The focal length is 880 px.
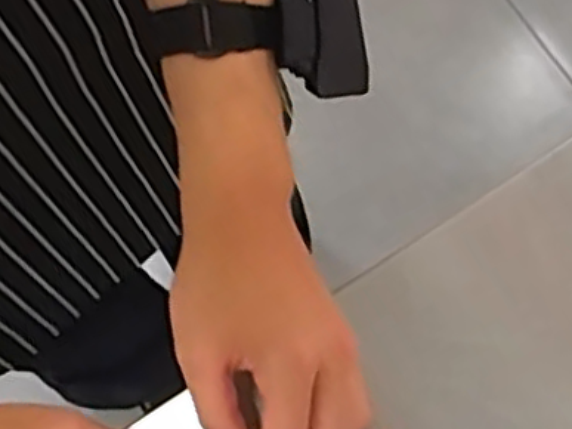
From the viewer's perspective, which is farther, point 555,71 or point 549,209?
point 555,71

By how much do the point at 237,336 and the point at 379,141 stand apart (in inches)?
40.07

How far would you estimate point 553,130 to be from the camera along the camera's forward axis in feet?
4.519

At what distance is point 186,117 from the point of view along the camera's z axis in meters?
0.426

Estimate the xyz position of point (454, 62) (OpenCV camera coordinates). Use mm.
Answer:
(278, -250, 1430)

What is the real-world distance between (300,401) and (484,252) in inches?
6.18

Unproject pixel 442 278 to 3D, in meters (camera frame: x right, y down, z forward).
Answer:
(0.089, 0.037, 0.492)

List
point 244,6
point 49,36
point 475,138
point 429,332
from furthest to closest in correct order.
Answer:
point 475,138 → point 49,36 → point 429,332 → point 244,6

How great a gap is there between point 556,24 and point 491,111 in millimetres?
279

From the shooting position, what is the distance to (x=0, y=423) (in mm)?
424

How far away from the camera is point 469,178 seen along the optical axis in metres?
1.344

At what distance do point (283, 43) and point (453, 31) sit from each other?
1.097 m

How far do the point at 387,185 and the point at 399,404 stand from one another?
0.934 meters

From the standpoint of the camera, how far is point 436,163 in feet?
4.483

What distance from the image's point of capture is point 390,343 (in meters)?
0.480

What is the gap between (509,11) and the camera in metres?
1.467

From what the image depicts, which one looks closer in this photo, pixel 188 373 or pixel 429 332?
pixel 188 373

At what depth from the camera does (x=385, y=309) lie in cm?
48.6

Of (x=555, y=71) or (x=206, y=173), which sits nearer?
(x=206, y=173)

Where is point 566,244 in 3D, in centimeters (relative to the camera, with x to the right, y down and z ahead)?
(16.3, 1.8, 49.5)

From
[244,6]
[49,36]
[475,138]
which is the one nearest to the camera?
[244,6]

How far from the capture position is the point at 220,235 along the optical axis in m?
0.421

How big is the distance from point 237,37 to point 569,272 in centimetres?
22.7
